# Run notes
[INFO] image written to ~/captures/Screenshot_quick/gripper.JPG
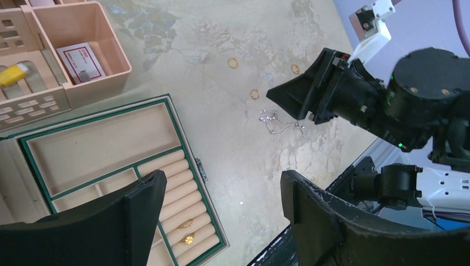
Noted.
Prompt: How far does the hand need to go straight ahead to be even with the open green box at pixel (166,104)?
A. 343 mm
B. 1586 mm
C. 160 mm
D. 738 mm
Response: C

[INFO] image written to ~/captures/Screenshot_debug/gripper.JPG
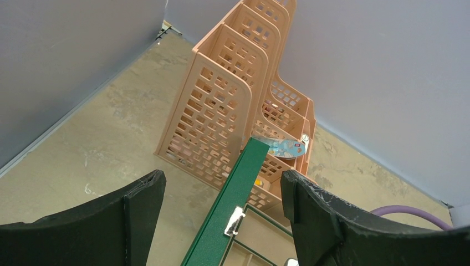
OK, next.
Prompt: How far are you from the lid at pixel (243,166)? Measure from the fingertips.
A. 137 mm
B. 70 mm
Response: A

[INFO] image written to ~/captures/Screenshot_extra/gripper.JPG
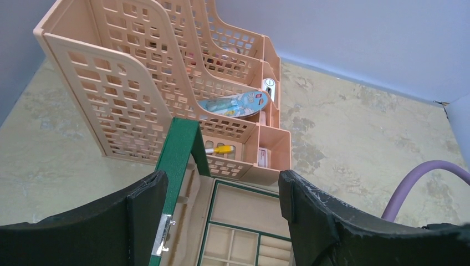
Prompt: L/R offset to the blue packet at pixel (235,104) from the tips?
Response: 3 mm to the right.

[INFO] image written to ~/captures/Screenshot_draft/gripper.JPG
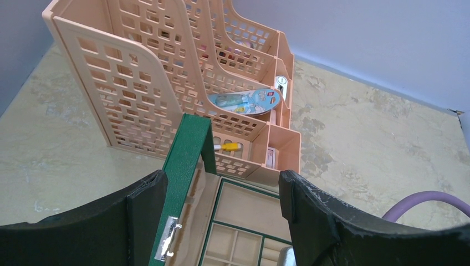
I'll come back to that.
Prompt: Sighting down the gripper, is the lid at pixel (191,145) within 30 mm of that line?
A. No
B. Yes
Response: A

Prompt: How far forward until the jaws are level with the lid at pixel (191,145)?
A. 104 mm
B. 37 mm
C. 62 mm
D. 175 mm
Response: C

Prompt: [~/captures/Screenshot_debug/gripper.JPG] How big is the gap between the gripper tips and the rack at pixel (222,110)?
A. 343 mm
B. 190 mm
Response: B

